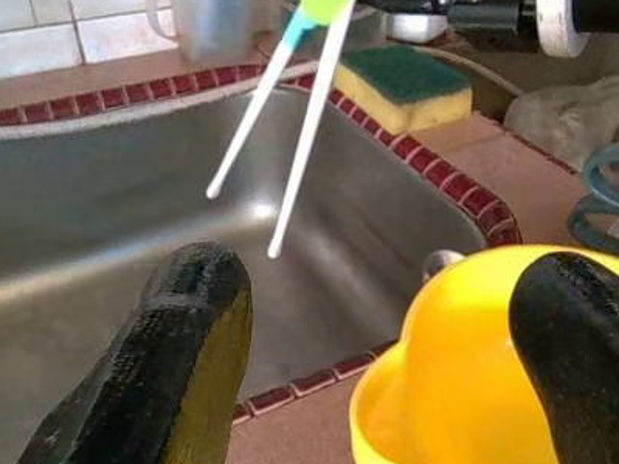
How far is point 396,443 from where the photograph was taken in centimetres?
19.3

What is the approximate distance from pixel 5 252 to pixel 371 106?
314 mm

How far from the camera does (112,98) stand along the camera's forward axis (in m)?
0.502

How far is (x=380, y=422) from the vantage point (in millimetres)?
196

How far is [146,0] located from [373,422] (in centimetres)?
46.6

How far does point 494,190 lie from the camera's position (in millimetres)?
388

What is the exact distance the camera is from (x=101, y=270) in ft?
1.806

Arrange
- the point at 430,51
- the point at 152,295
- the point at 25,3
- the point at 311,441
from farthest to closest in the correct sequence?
1. the point at 430,51
2. the point at 25,3
3. the point at 311,441
4. the point at 152,295

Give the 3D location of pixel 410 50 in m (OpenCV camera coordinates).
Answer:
(0.081, -0.146, 0.501)

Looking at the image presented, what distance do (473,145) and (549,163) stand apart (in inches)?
2.09

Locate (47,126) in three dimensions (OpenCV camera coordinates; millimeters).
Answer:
(-192, -78, 467)

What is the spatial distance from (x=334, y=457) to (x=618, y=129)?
55.1cm

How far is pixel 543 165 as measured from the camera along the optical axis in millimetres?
411

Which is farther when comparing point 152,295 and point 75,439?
point 152,295

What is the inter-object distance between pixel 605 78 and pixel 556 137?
0.139 m

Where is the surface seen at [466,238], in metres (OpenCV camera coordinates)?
(0.098, 0.004, 0.389)

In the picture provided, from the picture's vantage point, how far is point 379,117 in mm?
454

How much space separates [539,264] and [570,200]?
11.71 inches

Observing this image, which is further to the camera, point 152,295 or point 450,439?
point 450,439

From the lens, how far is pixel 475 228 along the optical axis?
0.379 meters

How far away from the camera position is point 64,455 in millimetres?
60

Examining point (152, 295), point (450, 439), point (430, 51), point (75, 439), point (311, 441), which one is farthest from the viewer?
point (430, 51)

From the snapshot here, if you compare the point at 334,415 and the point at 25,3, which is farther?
the point at 25,3
